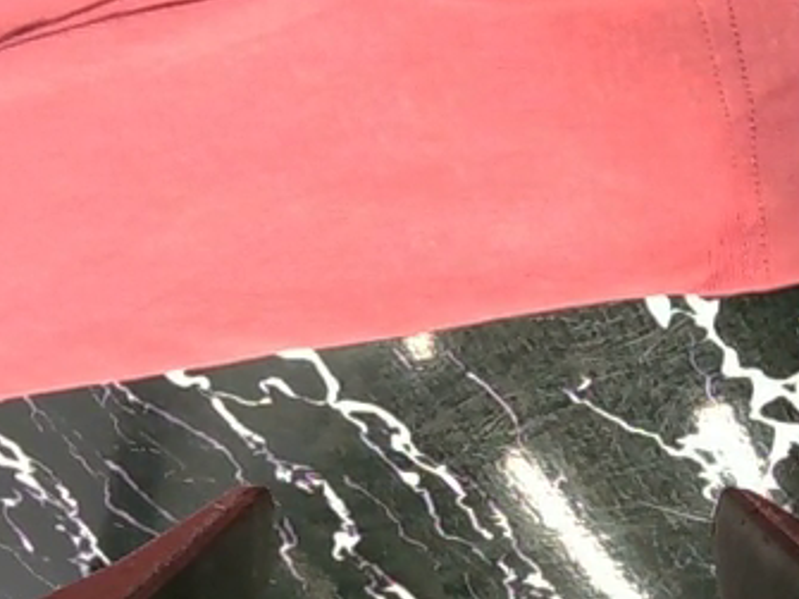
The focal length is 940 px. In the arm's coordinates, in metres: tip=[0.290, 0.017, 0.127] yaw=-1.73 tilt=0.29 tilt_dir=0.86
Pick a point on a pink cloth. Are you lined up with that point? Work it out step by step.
Pink cloth: at (118, 89)
Going straight down, the gripper lands at: (605, 169)
Gap right in the picture ≈ -0.133 m
Gap up in the picture ≈ 0.009 m
Picture right, in the arm's axes = (cos(yaw), sin(yaw)) = (cos(-1.73), sin(-1.73)) = (-0.159, -0.987)
Picture up, in the arm's axes = (-sin(yaw), cos(yaw)) = (0.987, -0.159)
Move = gap right * picture right + gap up * picture up = -0.133 * (-0.159, -0.987) + 0.009 * (0.987, -0.159) = (0.030, 0.130) m
Target = tip + move = (0.290, 0.017) + (0.030, 0.130) = (0.320, 0.147) m
Length of the move = sqrt(0.030^2 + 0.130^2) = 0.133 m
Lined up (within 0.02 m)? 0.133 >= 0.02, so no
